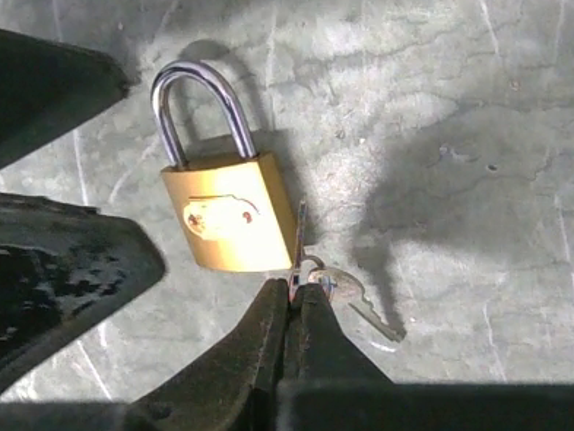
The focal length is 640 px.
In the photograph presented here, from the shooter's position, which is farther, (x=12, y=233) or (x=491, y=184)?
(x=491, y=184)

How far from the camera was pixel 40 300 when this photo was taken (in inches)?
4.02

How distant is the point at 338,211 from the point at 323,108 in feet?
0.091

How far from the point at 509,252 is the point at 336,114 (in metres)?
0.052

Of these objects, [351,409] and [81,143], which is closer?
[351,409]

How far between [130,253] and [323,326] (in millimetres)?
34

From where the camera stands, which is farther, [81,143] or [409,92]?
[81,143]

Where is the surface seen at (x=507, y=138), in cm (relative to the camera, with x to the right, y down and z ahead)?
(4.7, -1.6, 13.2)

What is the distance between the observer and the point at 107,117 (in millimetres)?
198

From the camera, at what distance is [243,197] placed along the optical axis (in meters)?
0.166

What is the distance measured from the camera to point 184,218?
0.593ft

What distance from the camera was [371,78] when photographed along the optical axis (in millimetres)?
143

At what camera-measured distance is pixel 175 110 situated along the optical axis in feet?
0.595

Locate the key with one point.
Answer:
(345,295)

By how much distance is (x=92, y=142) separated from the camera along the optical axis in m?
0.208

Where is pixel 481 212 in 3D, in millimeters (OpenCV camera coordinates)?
(45, -1, 143)

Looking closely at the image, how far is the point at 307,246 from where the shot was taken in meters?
0.177

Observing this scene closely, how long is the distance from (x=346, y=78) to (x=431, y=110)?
0.021 meters
